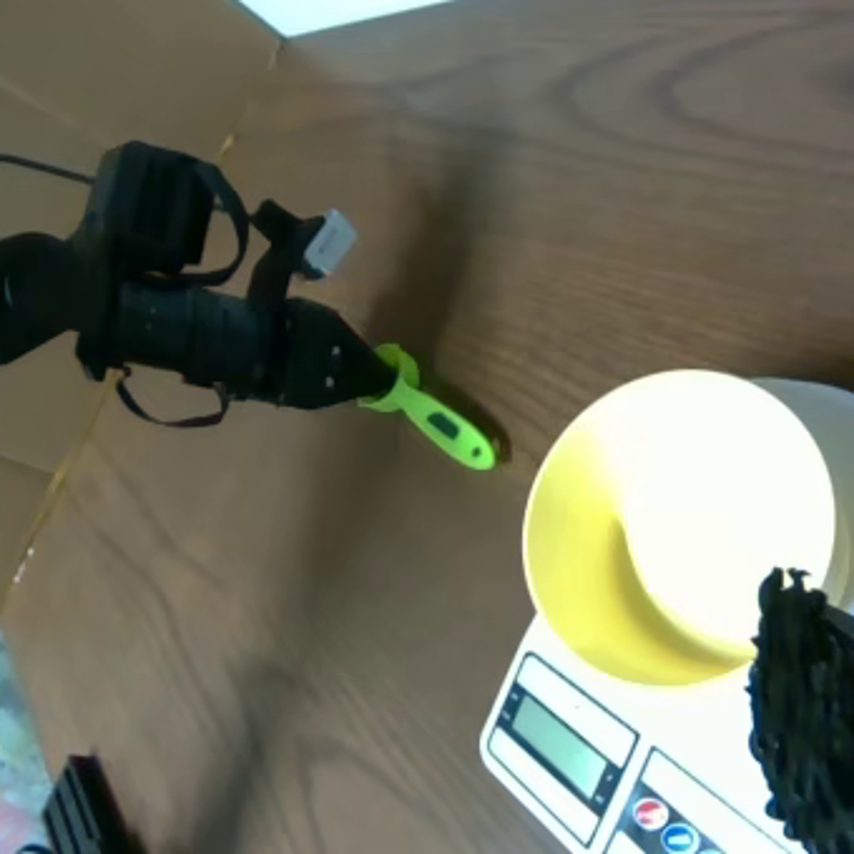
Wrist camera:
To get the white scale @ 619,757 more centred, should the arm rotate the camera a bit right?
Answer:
yes
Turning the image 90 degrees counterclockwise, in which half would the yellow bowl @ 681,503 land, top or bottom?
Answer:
top
